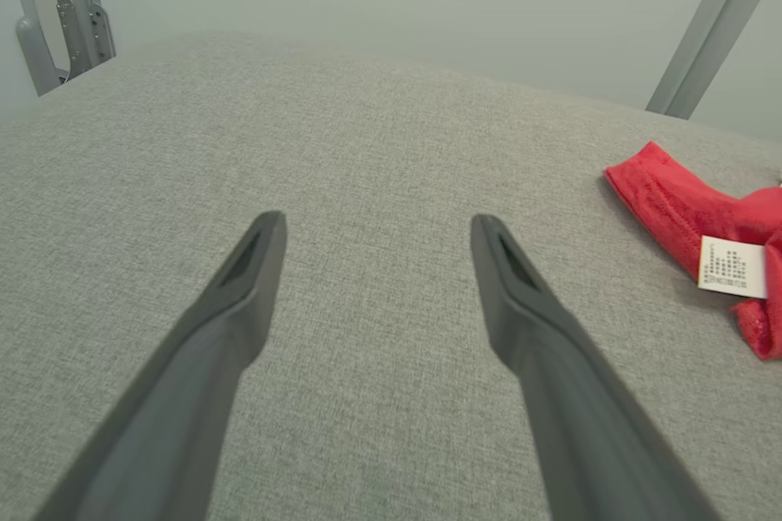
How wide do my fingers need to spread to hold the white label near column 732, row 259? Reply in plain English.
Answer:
The width of the white label near column 732, row 259 is 3.1 cm.
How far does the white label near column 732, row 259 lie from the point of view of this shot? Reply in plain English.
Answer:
Along the camera's viewing axis, the white label near column 732, row 259 is 21.8 cm out.
